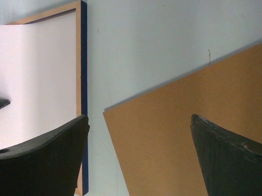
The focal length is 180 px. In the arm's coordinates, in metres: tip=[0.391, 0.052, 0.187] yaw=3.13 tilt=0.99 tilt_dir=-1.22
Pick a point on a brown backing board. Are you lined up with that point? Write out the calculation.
Brown backing board: at (231, 101)
Where the gripper would land if it went straight down: (186, 110)
Gap right in the picture ≈ 0.068 m
Gap up in the picture ≈ 0.014 m
Picture right, in the arm's axes = (cos(yaw), sin(yaw)) = (cos(3.13), sin(3.13)) = (-1.000, 0.012)
Picture up, in the arm's axes = (-sin(yaw), cos(yaw)) = (-0.012, -1.000)
Move = gap right × picture right + gap up × picture up = 0.068 × (-1.000, 0.012) + 0.014 × (-0.012, -1.000) = (-0.068, -0.013) m
Goal = tip + move = (0.391, 0.052) + (-0.068, -0.013) = (0.323, 0.039) m
Length of the move = √((-0.068)² + (-0.013)²) = 0.069 m
Lined up (within 0.02 m)? 0.069 ≥ 0.02, so no
